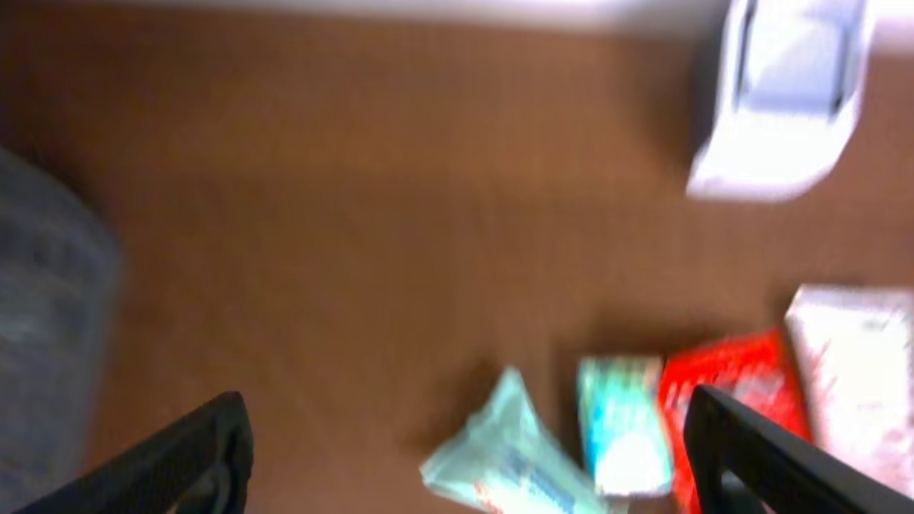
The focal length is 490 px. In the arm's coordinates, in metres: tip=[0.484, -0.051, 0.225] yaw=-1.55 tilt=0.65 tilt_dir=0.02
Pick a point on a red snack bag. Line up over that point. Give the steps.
Red snack bag: pixel (740, 364)
Where the gripper would land: (468, 359)
Error right in the picture ≈ 0.176 m
Error up in the picture ≈ -0.001 m
Picture right, in the arm's axes = (cos(yaw), sin(yaw)) = (cos(-1.55), sin(-1.55)) = (0.021, -1.000)
Picture up, in the arm's axes = (-sin(yaw), cos(yaw)) = (1.000, 0.021)
Move = error right × picture right + error up × picture up = 0.176 × (0.021, -1.000) + (-0.001) × (1.000, 0.021) = (0.003, -0.176) m
New position = tip + move = (0.484, -0.051) + (0.003, -0.176) = (0.487, -0.227) m
Length of the move = √(0.003² + (-0.176)²) = 0.176 m
Lined up before moving (within 0.02 m)? 0.176 ≥ 0.02, so no
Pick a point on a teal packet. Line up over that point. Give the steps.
Teal packet: pixel (619, 416)
Where the gripper would land: (468, 359)
Error right in the picture ≈ 0.094 m
Error up in the picture ≈ -0.032 m
Picture right, in the arm's axes = (cos(yaw), sin(yaw)) = (cos(-1.55), sin(-1.55)) = (0.021, -1.000)
Picture up, in the arm's axes = (-sin(yaw), cos(yaw)) = (1.000, 0.021)
Move = error right × picture right + error up × picture up = 0.094 × (0.021, -1.000) + (-0.032) × (1.000, 0.021) = (-0.030, -0.095) m
New position = tip + move = (0.484, -0.051) + (-0.030, -0.095) = (0.454, -0.146) m
Length of the move = √((-0.030)² + (-0.095)²) = 0.100 m
Lined up before moving (within 0.02 m)? 0.100 ≥ 0.02, so no
